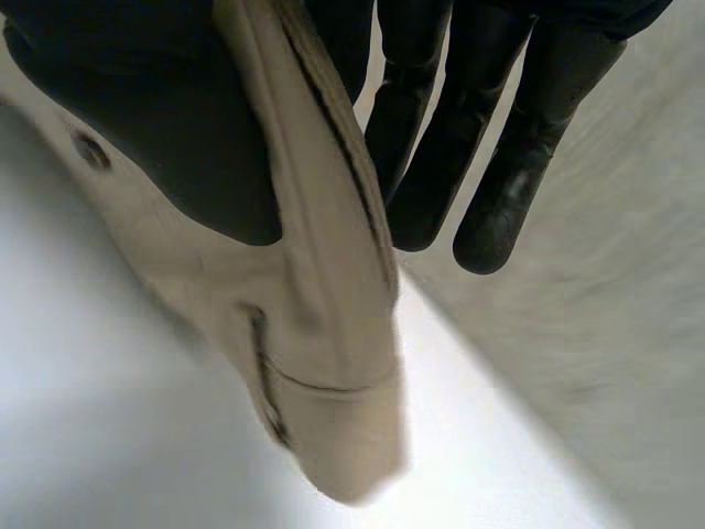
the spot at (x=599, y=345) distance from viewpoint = 51.0 cm
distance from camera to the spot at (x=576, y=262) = 52.7 cm
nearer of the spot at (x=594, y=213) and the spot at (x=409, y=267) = the spot at (x=594, y=213)
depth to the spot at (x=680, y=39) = 48.4 cm
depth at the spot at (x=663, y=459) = 47.4 cm
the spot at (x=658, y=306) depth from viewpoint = 48.2 cm
